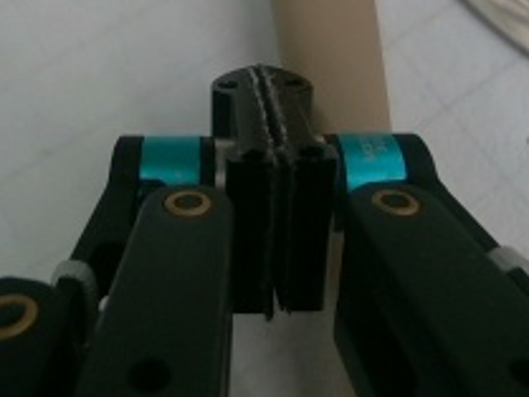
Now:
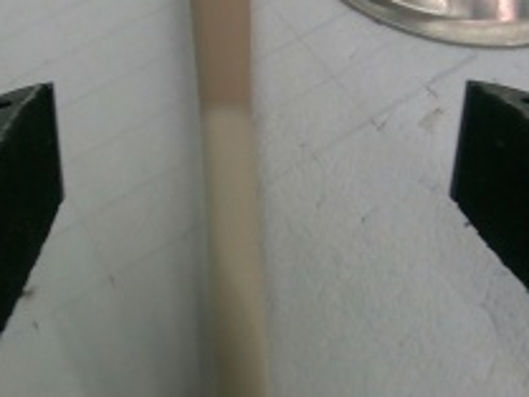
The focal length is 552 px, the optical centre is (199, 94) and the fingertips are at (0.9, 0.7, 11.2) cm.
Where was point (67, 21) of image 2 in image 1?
[73, 73]
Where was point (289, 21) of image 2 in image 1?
[428, 76]
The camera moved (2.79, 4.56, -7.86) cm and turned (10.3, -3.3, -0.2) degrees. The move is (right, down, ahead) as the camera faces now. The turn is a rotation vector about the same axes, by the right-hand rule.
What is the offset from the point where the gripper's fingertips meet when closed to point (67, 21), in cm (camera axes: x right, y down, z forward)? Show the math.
In image 1: (73, 73)
Lens distortion: small
Corrected for the turn = (73, 73) rotated by (-10.3, 3.3, 0.2) degrees = (105, 172)
Disparity in y = 172 - 21 = 151 px
Pixels from centre = 172 - 94 = 78 px
Depth = (focal length × move down - pixels from centre × move ahead) / disparity = (552 × 4.56 - 78 × (-7.86)) / 151 = (2517.12 - (-613.08)) / 151 = 3130.2 / 151 = 20.7 cm
Right of the camera = (x - centre x) × depth / focal length = (67 - 199) × 20.7 / 552 = -5.0 cm
Down from the camera = (y - centre y) × depth / focal length = (21 - 94) × 20.7 / 552 = -2.7 cm
From the fingertips = (right, down, depth) - fingertips = (-5.0, -2.7, 20.7) - (0.9, 0.7, 11.2) = (-5.9, -3.4, 9.5) cm
Would closing now pinch that exact spot? no
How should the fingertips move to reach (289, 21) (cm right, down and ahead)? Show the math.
In image 1: (428, 76)
Lens distortion: small
Corrected for the turn = (428, 76) rotated by (-10.3, 3.3, 0.2) degrees = (469, 178)
Disparity in x = 469 - 289 = 180 px
Pixels from centre = 469 - 199 = 270 px
Depth = (focal length × move right - pixels from centre × move ahead) / disparity = (552 × 2.79 - 270 × (-7.86)) / 180 = (1540.08 - (-2122.2)) / 180 = 3662.28 / 180 = 20.3 cm
Right of the camera = (x - centre x) × depth / focal length = (289 - 199) × 20.3 / 552 = 3.3 cm
Down from the camera = (y - centre y) × depth / focal length = (21 - 94) × 20.3 / 552 = -2.7 cm
From the fingertips = (right, down, depth) - fingertips = (3.3, -2.7, 20.3) - (0.9, 0.7, 11.2) = (2.4, -3.4, 9.1) cm
Would closing now pinch that exact spot? no
